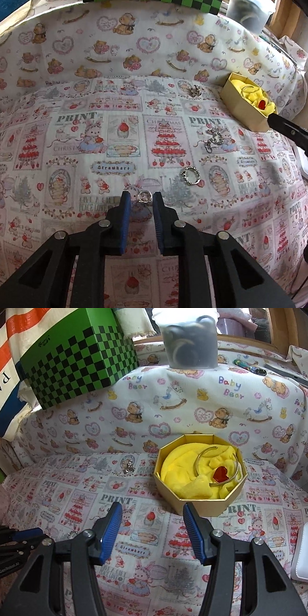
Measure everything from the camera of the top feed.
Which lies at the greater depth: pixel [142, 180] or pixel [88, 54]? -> pixel [88, 54]
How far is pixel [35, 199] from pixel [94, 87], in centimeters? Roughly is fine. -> 17
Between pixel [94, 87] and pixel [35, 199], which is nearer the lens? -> pixel [35, 199]
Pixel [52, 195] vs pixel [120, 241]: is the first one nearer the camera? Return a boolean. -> False
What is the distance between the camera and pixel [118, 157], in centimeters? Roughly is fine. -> 14
